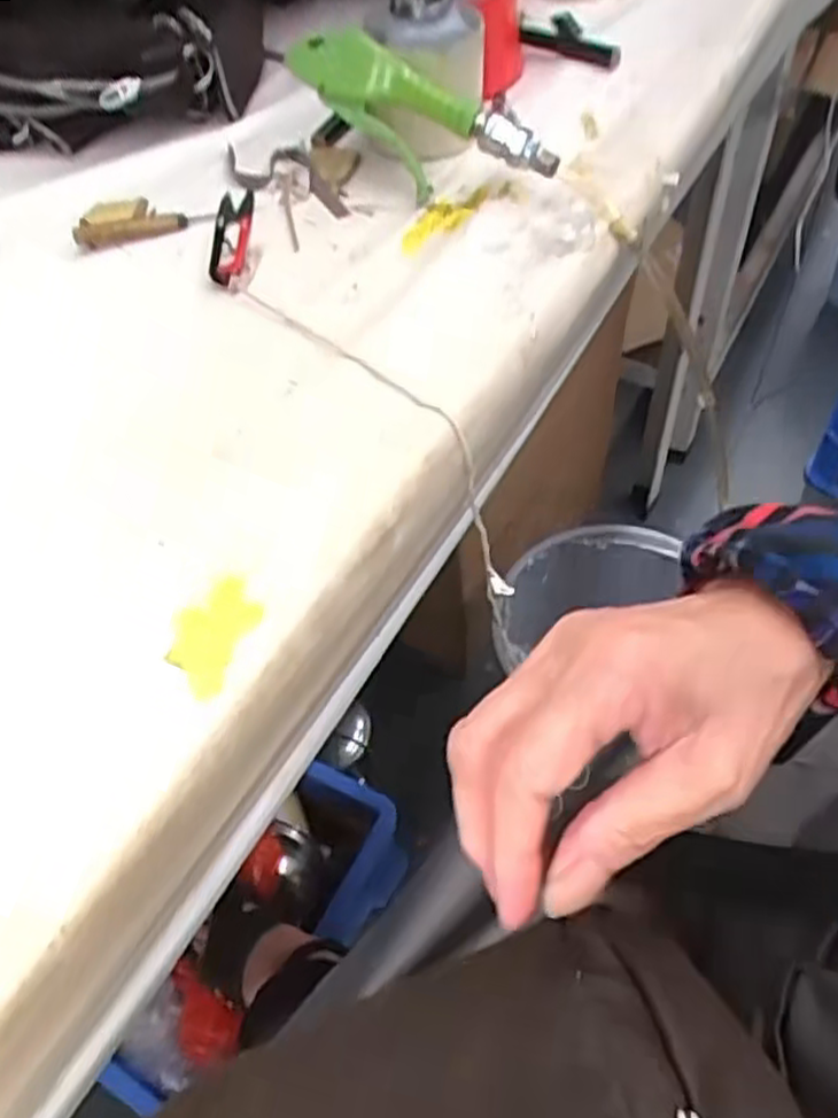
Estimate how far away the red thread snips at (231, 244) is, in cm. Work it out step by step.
Edges: (230, 193), (217, 285)
Actual span: about 5.6 cm
Apparent span = sqrt((230 - 217)^2 + (285 - 193)^2) = 93 px
Focal length: about 860 px
Depth = focal length * actual span / apparent span = 860 * 5.6 / 93 = 51.8 cm
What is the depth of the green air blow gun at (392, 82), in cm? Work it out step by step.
Edges: (282, 58), (557, 169)
Actual span: about 17.6 cm
Apparent span = sqrt((557 - 282)^2 + (169 - 58)^2) = 297 px
Depth = focal length * actual span / apparent span = 860 * 17.6 / 297 = 51.0 cm
